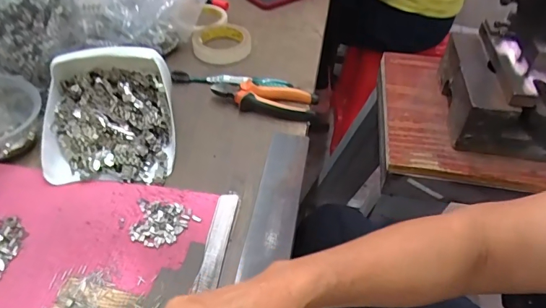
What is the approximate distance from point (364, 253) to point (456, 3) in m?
1.04

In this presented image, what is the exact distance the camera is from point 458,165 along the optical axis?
1.886ft

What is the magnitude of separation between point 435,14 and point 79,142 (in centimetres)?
106.2

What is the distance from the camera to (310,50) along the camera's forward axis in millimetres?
721

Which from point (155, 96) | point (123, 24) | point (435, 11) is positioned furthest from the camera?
point (435, 11)

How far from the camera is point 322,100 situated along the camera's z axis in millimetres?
1524

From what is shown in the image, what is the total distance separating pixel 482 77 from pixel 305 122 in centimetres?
32.4

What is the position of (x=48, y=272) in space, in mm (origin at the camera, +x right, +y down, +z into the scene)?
(-216, 114, 396)

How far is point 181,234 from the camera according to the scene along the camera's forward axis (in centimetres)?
42.7

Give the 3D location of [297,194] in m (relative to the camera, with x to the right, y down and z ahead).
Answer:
(0.028, 0.047, 0.480)

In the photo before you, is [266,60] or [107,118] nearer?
[107,118]

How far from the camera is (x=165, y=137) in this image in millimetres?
525

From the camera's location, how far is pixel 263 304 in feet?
0.96

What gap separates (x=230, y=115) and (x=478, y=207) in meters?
0.34

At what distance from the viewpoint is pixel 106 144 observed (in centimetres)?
48.3

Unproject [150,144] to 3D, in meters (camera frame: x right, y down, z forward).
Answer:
(-0.150, -0.011, 0.506)

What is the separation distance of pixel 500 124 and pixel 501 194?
9.8cm

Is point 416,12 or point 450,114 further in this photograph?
point 416,12

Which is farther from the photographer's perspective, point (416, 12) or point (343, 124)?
point (343, 124)

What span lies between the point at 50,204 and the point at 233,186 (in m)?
0.20

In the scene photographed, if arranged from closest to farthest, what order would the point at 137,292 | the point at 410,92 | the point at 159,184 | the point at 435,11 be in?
1. the point at 137,292
2. the point at 159,184
3. the point at 410,92
4. the point at 435,11

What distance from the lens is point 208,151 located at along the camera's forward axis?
1.754 ft

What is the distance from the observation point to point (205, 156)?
1.735 feet
